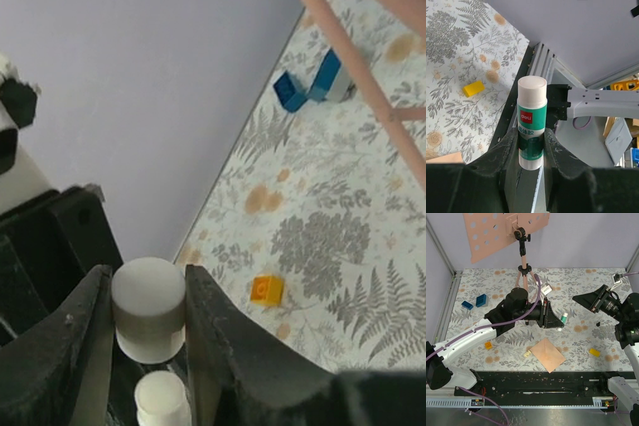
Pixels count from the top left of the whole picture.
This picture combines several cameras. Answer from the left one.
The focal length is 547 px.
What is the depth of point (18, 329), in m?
0.227
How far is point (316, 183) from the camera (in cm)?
67.6
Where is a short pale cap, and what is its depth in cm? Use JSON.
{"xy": [149, 312], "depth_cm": 13.1}
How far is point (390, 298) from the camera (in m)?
0.520
